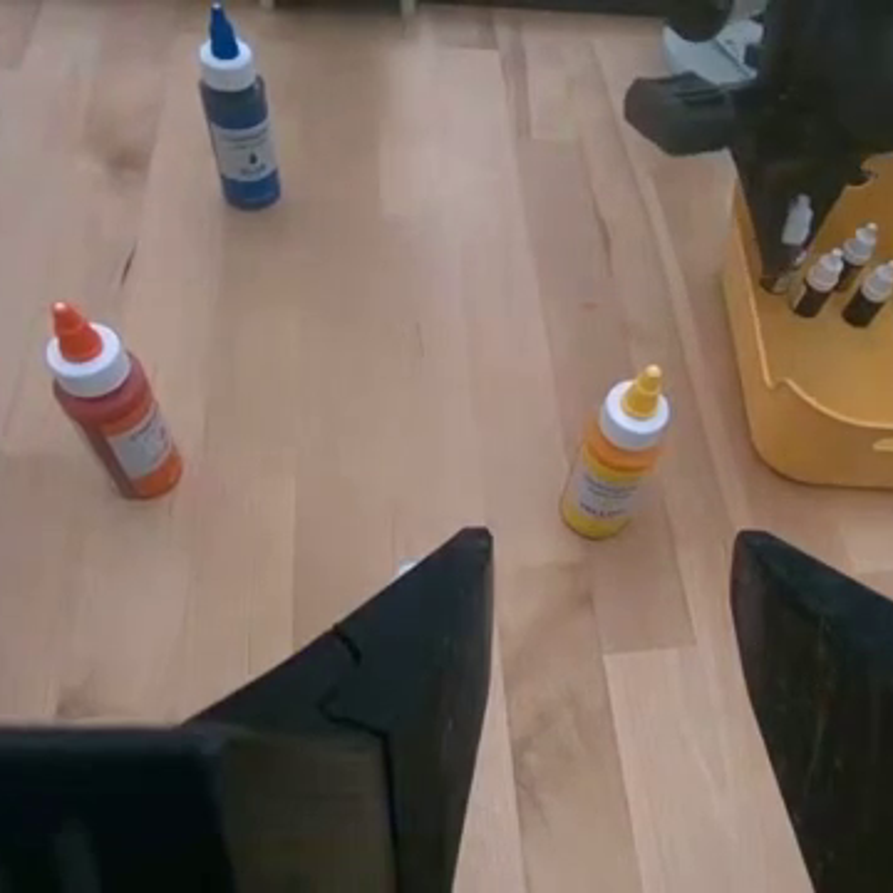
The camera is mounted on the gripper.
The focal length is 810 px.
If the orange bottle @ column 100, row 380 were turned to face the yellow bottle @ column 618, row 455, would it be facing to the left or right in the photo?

Right

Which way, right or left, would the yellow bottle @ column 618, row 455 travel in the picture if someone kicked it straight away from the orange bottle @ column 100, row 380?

Right

